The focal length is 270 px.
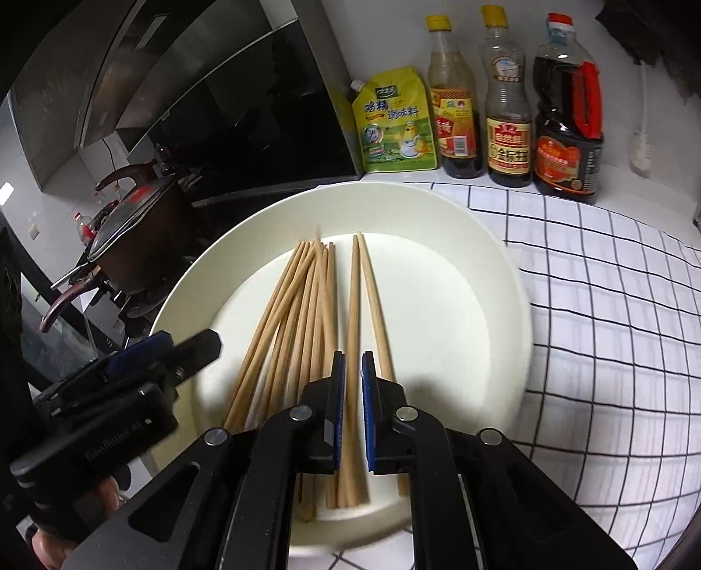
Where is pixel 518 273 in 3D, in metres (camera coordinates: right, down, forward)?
(0.091, -0.014, 0.127)

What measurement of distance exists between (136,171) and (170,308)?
275 millimetres

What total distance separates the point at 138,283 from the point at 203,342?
11.15 inches

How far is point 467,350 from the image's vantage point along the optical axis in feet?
0.561

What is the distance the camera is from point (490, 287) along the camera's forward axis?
16.5cm

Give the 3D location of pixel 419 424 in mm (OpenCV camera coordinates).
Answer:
(20, 37, 72)

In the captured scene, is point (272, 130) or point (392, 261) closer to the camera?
point (392, 261)

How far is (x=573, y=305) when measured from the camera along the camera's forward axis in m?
0.181

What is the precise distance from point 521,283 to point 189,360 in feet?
0.578

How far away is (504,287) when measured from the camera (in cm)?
14.1

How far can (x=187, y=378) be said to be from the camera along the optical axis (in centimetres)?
11.3

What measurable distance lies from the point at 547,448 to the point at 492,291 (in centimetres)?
12.0

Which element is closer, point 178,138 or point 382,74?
point 382,74

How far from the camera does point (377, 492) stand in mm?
130

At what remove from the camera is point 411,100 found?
32.5 cm

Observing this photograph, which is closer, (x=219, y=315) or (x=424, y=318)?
(x=424, y=318)

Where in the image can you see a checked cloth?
(614, 307)

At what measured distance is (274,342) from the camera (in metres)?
0.225
